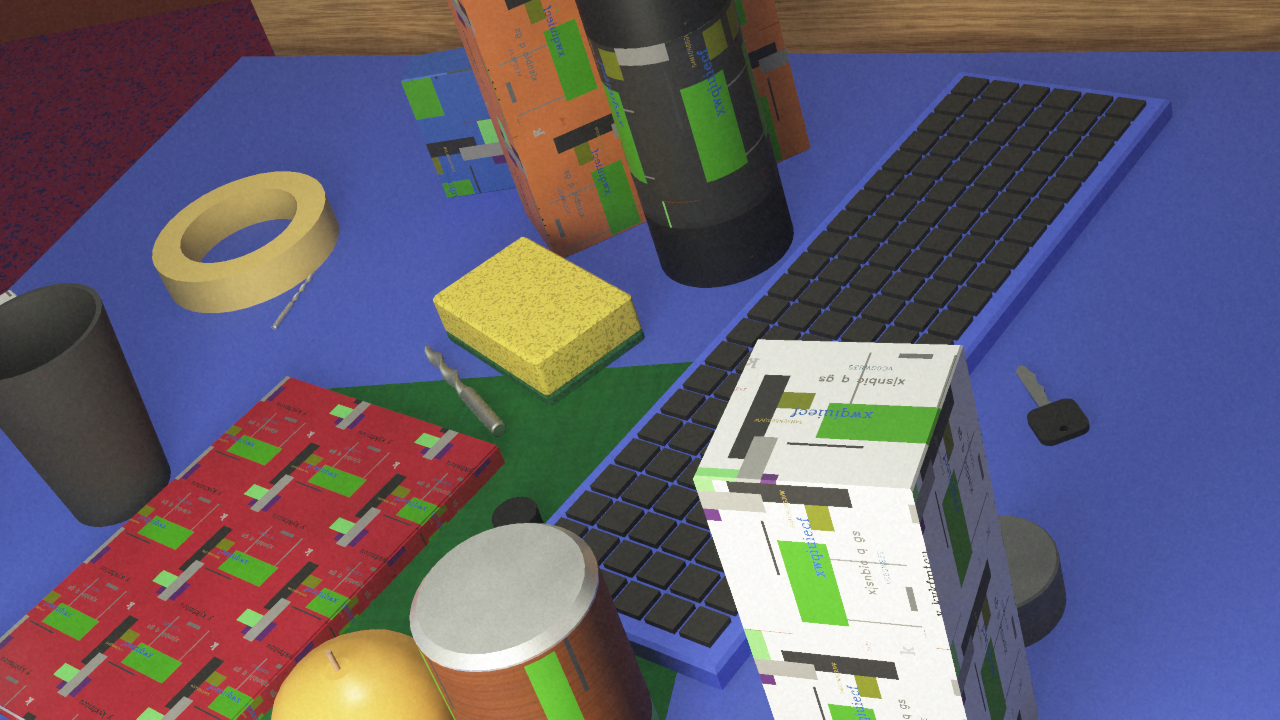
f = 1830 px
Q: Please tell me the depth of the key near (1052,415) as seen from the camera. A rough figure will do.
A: Around 83 cm.
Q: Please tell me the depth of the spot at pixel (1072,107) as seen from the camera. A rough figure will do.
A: Around 100 cm.
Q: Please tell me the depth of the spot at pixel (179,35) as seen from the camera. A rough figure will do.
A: Around 362 cm.
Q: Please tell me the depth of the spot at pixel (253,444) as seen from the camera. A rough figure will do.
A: Around 96 cm.
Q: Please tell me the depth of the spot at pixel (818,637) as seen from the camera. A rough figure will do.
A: Around 61 cm.
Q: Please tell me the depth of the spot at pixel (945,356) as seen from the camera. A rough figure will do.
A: Around 59 cm.
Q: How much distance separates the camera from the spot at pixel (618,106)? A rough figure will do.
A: Around 93 cm.
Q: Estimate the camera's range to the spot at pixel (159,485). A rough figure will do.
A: Around 97 cm.
